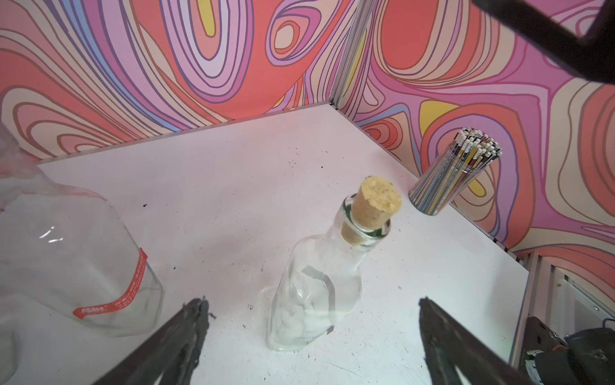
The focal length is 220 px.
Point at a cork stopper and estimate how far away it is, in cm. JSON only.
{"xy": [376, 203], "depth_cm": 10.4}
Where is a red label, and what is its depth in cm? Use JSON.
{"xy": [114, 306], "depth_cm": 18.7}
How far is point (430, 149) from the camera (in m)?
0.648
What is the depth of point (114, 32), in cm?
35.8
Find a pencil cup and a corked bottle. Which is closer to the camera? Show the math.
Pencil cup: at (447, 177), depth ~ 46.2 cm
Corked bottle: at (317, 297), depth ~ 16.8 cm
Comparison: 16.8 < 46.2
Closer to the camera: corked bottle
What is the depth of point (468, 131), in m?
0.434
